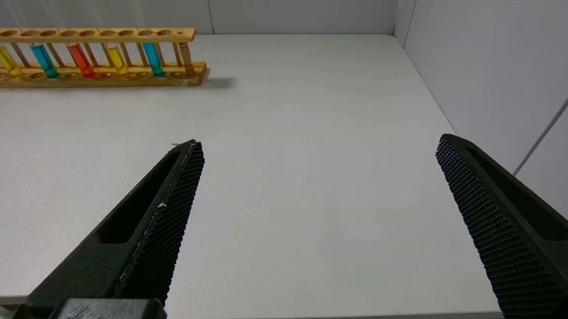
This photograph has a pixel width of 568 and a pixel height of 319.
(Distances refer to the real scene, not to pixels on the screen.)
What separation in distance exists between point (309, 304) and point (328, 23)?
0.685 meters

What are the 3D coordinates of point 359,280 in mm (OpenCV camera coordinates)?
(68, 110, 284)

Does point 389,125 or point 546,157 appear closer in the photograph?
point 546,157

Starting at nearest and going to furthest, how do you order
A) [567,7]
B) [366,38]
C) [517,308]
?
1. [517,308]
2. [567,7]
3. [366,38]

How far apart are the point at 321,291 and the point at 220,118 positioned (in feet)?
1.036

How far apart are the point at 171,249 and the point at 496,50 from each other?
0.472 m

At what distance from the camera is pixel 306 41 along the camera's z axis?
76.1 centimetres

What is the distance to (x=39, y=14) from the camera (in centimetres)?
72.3

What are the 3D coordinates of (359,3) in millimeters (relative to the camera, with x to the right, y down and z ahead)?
(181, -370, 740)

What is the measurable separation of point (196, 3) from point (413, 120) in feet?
1.795

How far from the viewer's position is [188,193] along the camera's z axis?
0.343ft

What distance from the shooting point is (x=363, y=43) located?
757 millimetres

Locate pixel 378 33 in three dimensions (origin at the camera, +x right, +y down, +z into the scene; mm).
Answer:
(242, -320, 792)

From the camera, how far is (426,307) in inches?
10.72

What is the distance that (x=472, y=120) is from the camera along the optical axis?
1.478ft

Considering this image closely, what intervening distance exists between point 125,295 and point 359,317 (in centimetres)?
24.7

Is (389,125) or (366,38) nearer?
(389,125)

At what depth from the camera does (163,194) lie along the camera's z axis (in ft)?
0.295

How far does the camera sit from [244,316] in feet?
0.817

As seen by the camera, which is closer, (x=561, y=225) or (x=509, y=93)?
(x=561, y=225)

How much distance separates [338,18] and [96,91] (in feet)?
1.803

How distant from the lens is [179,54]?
0.569 m

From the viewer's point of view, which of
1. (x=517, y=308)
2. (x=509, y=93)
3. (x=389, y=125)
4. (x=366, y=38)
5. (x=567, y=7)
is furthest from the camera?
(x=366, y=38)
